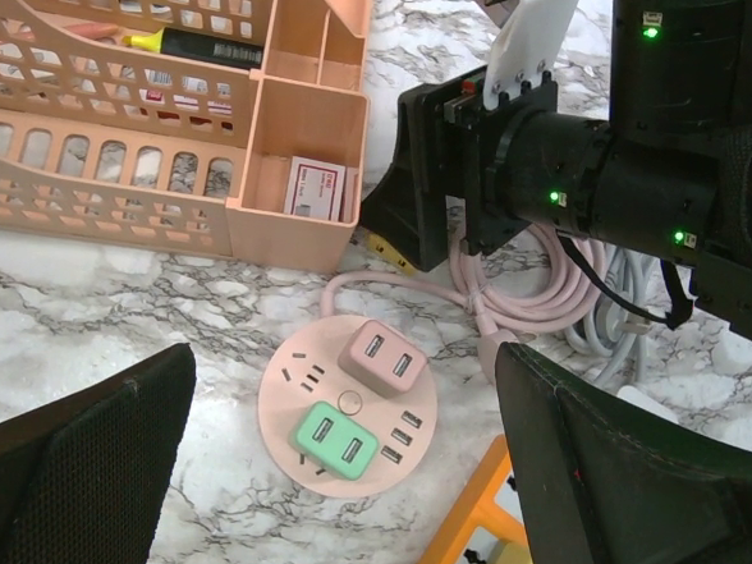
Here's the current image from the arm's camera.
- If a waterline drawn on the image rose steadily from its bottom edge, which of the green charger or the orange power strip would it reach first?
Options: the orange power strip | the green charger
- the orange power strip
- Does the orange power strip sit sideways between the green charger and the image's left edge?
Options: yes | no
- no
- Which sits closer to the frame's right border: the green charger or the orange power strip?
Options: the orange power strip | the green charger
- the orange power strip
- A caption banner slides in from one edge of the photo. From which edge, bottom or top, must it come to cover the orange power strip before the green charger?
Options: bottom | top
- bottom
